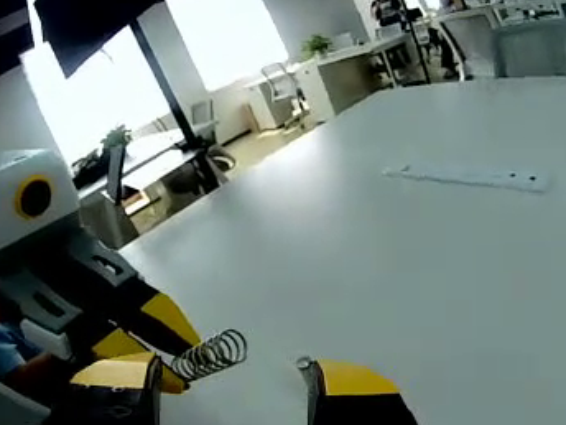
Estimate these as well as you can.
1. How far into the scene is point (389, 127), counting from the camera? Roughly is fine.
Its depth is about 32 in.
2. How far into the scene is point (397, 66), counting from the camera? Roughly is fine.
Its depth is about 155 in.
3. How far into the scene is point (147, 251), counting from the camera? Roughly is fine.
Its depth is about 27 in.
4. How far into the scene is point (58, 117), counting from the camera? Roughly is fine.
Its depth is about 136 in.
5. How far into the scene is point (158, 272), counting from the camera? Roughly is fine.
Its depth is about 23 in.
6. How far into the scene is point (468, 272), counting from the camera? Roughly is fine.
Its depth is about 13 in.
